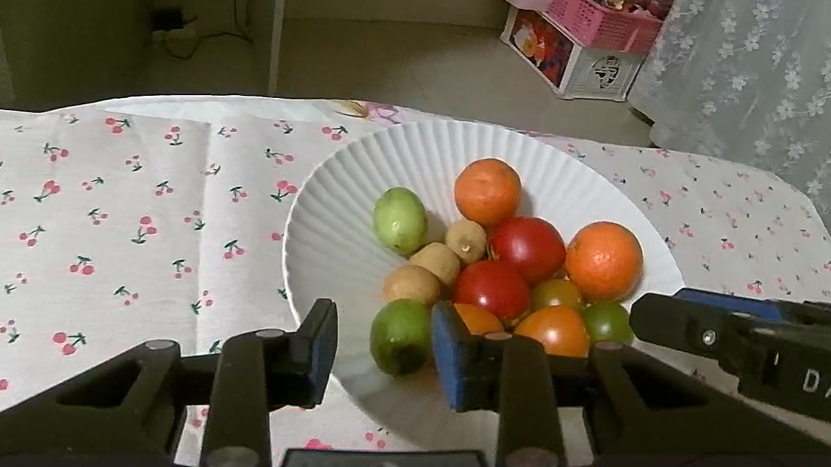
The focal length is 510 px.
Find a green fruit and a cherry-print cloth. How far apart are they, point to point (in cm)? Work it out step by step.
Green fruit: pixel (400, 337), depth ~ 18.4 cm
Cherry-print cloth: pixel (72, 236), depth ~ 24.1 cm
Difference across the image ~ 18.1 cm
Depth difference = 24.1 - 18.4 = 5.7 cm
Straight-line distance = sqrt(difference across the image**2 + depth difference**2) = sqrt(18.1**2 + 5.7**2) = 19.0 cm
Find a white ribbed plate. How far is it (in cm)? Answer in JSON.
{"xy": [332, 254], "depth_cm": 23.0}
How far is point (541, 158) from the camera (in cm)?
30.4
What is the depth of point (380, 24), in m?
1.28
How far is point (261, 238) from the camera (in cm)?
26.4
